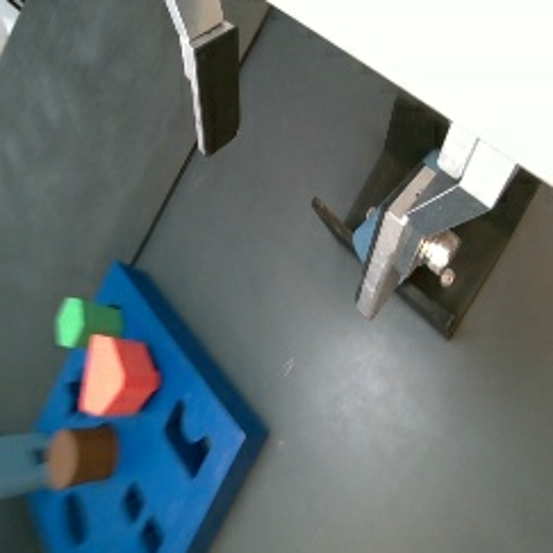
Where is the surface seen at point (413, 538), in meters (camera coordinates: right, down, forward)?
(0.108, 0.156, 0.283)

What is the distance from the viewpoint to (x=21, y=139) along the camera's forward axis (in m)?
0.396

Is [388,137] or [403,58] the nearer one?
[403,58]

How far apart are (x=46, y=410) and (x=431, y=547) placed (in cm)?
42.3

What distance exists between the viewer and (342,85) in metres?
0.377

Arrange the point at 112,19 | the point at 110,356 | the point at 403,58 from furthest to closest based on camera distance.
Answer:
the point at 112,19 → the point at 110,356 → the point at 403,58

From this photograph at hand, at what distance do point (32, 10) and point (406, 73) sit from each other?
0.455m

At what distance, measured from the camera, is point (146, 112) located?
0.422m

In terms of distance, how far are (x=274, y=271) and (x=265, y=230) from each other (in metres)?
0.037

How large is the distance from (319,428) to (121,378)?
0.592 feet

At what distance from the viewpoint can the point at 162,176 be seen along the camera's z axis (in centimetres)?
44.4

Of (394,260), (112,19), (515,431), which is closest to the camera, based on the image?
(394,260)

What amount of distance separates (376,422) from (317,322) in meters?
0.086

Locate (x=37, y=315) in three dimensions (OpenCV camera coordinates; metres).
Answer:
(-0.307, 0.037, 0.443)

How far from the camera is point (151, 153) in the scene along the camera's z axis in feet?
1.424

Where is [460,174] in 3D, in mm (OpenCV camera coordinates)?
(49, -21, 97)

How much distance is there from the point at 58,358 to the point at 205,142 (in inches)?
16.88

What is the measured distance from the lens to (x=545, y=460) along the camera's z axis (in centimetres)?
25.8

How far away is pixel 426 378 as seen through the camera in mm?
298

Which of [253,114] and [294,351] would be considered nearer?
[294,351]

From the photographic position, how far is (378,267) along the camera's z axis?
11.9 cm

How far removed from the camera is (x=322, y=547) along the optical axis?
31.0 centimetres

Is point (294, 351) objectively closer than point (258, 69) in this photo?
Yes
